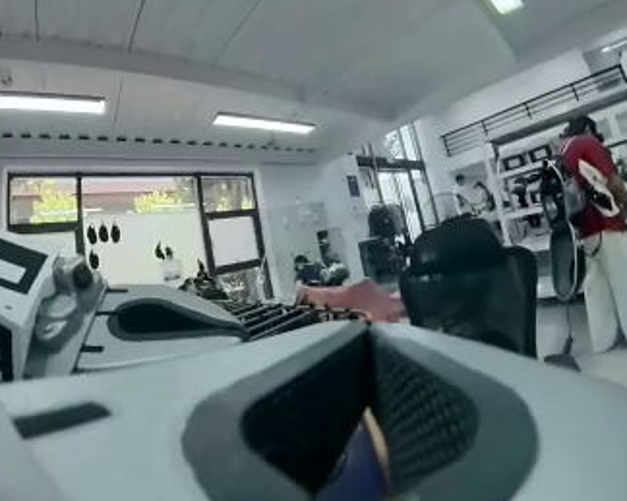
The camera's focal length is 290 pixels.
What's the distance from my viewpoint to the spot at pixel [171, 39]? Round it. 1.8 m.
Can you tell how far the spot at pixel [130, 167] is from the camera? Round it. 3.7 m.
How far is the spot at pixel [409, 89] beyond the spot at pixel [585, 184] as seen from the camera? Round it. 2.0 m.
the spot at pixel [302, 41] or the spot at pixel [322, 221] nearer to camera The spot at pixel [302, 41].
Could you estimate how far the spot at pixel [573, 207] is from the camera? Round it. 1.3 m.
Q: distance between the spot at pixel [585, 184] and the spot at pixel [171, 39]? Round it. 3.1 m.
